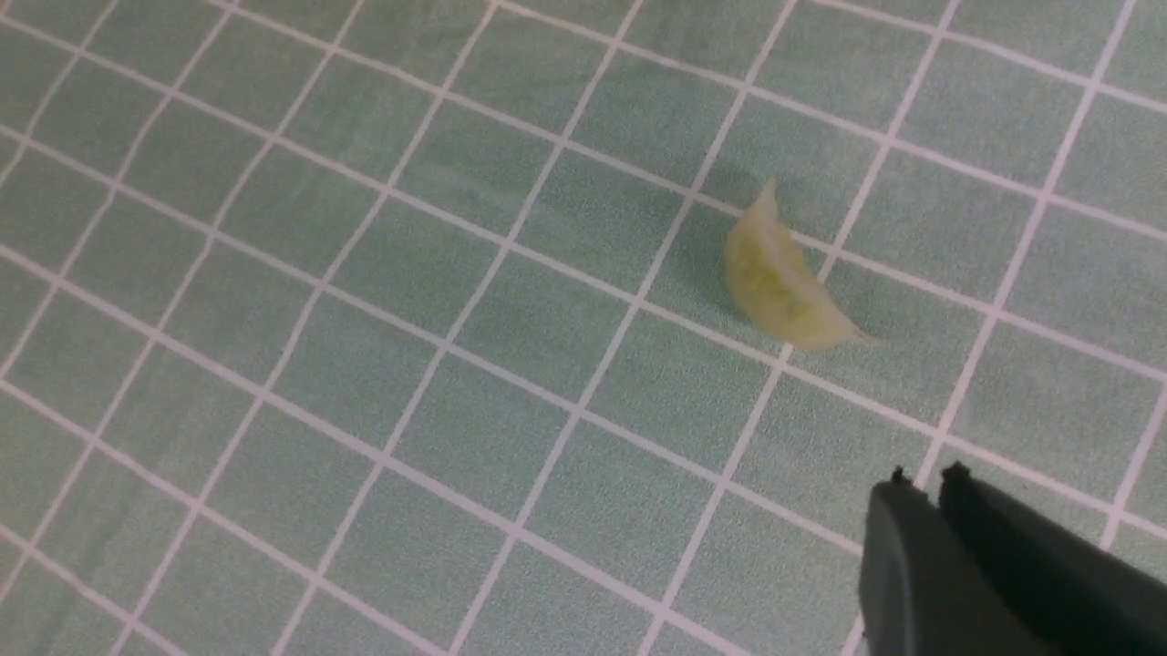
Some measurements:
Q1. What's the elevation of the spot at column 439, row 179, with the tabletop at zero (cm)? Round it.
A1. 0 centimeters

